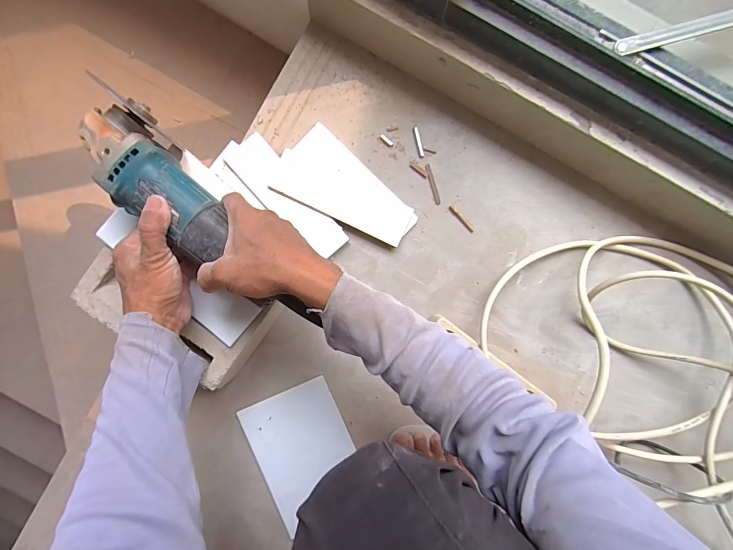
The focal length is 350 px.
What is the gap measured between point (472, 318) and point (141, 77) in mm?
726

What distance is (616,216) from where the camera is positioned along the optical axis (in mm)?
497

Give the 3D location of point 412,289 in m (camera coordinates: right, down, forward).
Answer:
(0.066, 0.020, 0.506)

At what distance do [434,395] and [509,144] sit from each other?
384 millimetres

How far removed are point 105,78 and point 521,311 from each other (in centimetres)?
82.6

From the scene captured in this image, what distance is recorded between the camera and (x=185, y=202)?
32.9 centimetres

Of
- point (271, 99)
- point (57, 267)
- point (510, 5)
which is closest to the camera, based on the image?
point (510, 5)

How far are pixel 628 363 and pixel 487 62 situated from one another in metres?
0.46

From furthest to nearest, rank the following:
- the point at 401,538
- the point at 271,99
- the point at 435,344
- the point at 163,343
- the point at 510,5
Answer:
the point at 271,99
the point at 510,5
the point at 163,343
the point at 435,344
the point at 401,538

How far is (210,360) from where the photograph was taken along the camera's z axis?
41.0cm

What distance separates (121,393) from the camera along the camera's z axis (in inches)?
11.48

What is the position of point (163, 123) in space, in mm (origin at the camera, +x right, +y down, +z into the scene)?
(-379, -283, 660)

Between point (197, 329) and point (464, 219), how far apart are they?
0.37m

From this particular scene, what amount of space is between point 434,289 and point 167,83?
61.9 cm

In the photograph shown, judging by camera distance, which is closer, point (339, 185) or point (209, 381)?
point (209, 381)

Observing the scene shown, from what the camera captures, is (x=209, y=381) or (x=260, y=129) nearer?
(x=209, y=381)

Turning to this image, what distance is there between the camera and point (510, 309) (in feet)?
1.66

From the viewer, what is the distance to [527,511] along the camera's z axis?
0.23m

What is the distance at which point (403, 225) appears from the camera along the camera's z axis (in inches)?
19.38

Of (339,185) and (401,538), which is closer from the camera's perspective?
(401,538)

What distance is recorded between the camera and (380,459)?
201mm

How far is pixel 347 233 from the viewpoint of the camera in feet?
1.65

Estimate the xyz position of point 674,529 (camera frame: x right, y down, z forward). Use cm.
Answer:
(17.2, 14.2, 19.6)
